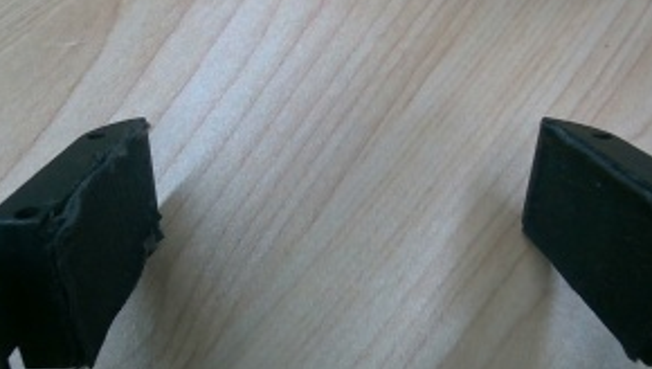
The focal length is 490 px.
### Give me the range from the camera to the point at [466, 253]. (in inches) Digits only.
4.0

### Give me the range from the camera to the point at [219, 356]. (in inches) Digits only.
3.6

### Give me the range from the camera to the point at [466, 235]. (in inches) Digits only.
4.0

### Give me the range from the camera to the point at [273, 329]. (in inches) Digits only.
3.7

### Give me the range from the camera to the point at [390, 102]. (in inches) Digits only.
4.4

